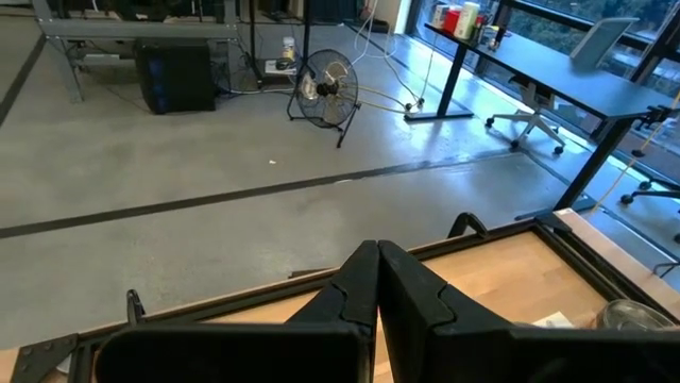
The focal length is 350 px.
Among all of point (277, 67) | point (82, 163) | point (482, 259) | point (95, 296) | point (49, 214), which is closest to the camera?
point (482, 259)

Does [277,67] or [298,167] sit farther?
[277,67]

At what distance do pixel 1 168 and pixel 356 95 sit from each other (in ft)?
6.896

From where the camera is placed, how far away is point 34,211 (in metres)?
1.636

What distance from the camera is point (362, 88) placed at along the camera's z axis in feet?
11.207

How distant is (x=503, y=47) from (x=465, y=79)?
5.543ft

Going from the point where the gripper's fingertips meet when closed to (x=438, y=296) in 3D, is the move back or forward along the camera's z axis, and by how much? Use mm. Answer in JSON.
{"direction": "back", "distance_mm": 41}

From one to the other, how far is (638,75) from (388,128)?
2.028 m

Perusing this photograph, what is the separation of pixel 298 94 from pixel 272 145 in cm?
51.7

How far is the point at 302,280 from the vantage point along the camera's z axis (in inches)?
23.11

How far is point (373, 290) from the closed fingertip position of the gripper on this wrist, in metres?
0.038

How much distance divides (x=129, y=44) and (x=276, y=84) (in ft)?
3.908

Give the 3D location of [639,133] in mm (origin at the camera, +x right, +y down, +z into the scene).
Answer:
(1845, -382, 2121)

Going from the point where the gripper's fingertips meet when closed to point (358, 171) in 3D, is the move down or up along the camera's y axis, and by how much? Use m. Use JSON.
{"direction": "up", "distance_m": 0.175}

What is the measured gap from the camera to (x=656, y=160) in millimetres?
2589

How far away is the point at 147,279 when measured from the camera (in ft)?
4.750

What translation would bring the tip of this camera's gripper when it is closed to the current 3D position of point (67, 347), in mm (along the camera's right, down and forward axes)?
(-362, 175, 325)

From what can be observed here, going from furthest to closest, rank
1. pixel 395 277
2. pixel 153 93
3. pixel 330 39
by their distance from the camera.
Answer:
pixel 330 39 > pixel 153 93 > pixel 395 277

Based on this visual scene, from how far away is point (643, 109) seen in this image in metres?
1.827

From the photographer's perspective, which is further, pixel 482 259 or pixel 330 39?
pixel 330 39

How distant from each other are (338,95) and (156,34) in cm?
135.5

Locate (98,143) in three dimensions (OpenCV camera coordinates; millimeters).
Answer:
(-1525, -322, 2120)

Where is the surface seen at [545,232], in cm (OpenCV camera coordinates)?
(45.7, 8.5, 77.2)

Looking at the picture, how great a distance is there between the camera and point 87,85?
2638mm

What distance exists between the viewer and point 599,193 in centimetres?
246.4

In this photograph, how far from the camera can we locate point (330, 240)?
1.798 m
